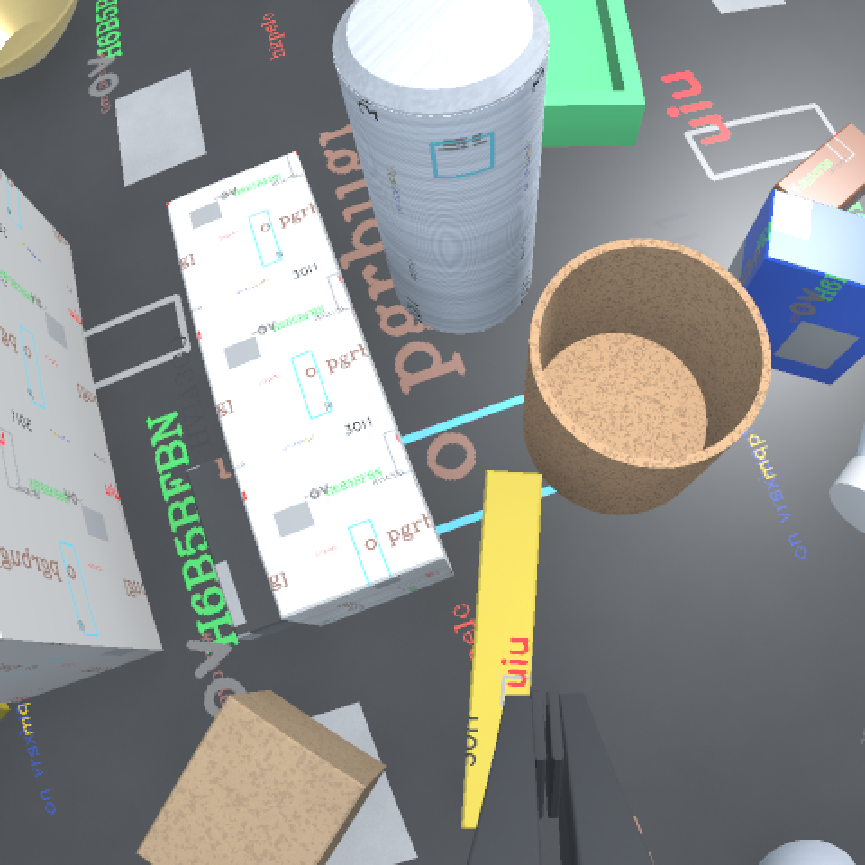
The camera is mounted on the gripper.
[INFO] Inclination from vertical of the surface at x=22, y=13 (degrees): 50
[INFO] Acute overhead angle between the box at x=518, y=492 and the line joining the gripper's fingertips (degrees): 86
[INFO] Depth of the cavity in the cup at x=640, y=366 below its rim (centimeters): 6
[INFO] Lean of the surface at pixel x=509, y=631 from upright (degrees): 90
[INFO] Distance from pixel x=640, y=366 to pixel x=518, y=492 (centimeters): 7
